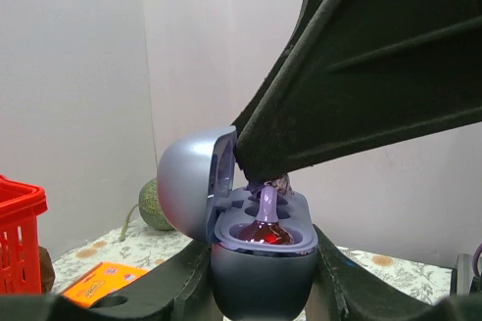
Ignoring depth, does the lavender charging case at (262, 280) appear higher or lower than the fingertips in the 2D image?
The lavender charging case at (262, 280) is lower in the 2D image.

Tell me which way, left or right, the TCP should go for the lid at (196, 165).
Left, as far as I can tell.

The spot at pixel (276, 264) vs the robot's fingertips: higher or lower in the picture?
In the picture, the spot at pixel (276, 264) appears lower than the robot's fingertips.

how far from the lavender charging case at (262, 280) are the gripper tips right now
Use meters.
0.061 m in a straight line.

